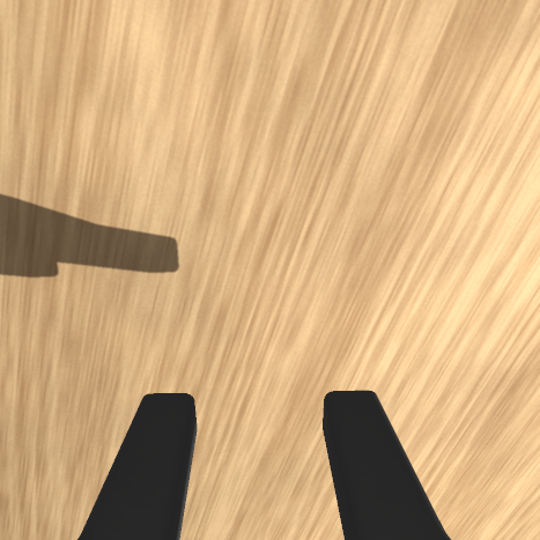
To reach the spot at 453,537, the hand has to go right.
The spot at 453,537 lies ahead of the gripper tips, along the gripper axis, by 6.4 centimetres.
